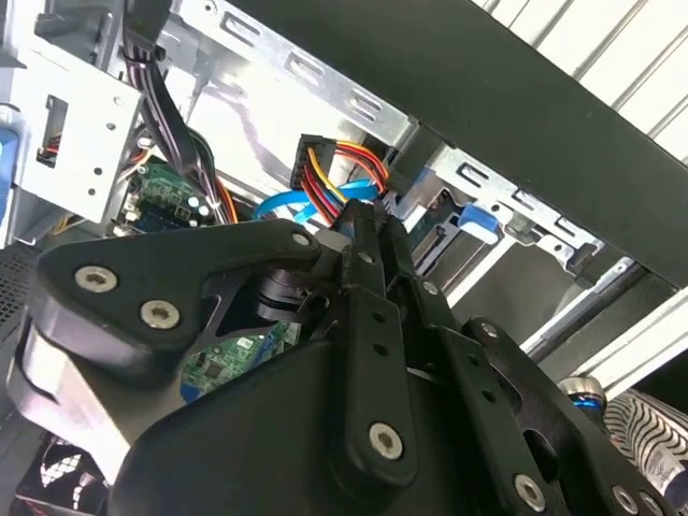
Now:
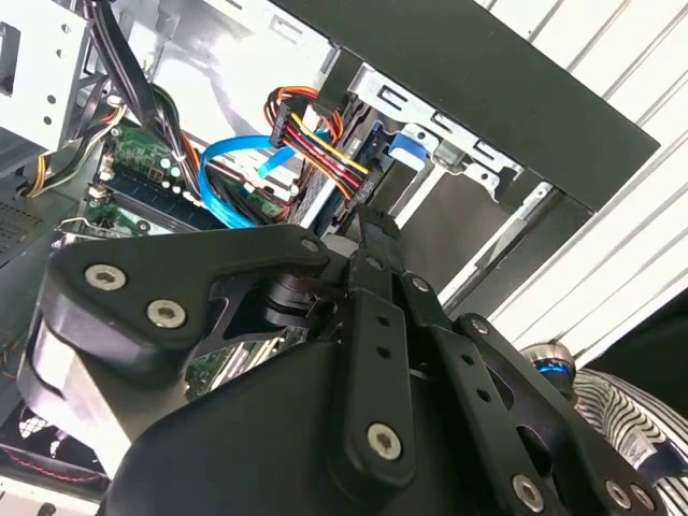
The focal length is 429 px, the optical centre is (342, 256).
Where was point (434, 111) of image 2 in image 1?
[517, 188]
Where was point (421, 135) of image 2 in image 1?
[496, 208]
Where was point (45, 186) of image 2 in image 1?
[68, 225]
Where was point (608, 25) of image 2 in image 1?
[661, 62]
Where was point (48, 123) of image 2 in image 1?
[93, 194]
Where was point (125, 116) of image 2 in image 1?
[152, 155]
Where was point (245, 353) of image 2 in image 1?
hidden
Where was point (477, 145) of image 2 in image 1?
[559, 222]
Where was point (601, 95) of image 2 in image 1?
[648, 132]
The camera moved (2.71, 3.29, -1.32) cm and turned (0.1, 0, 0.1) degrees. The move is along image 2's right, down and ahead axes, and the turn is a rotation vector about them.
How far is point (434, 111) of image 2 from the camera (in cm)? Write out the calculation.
Same point in image 1: (517, 188)
Lens distortion: small
Without the rotation = (517, 188) rotated by (-0.1, 0, -0.1) degrees = (517, 188)
Shift in x = 517 - 434 = 83 px
Pixels from centre = 517 - 342 = 175 px
Depth = (focal length * move right - pixels from centre * move ahead) / shift = (429 * 2.71 - 175 * (-1.32)) / 83 = (1162.59 - (-231)) / 83 = 1393.59 / 83 = 16.8 cm
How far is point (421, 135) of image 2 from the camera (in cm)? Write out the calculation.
Same point in image 1: (496, 208)
Lens distortion: small
Without the rotation = (496, 208) rotated by (-0.1, 0, -0.1) degrees = (496, 208)
Shift in x = 496 - 421 = 75 px
Pixels from centre = 496 - 342 = 154 px
Depth = (focal length * move right - pixels from centre * move ahead) / shift = (429 * 2.71 - 154 * (-1.32)) / 75 = (1162.59 - (-203.28)) / 75 = 1365.87 / 75 = 18.2 cm
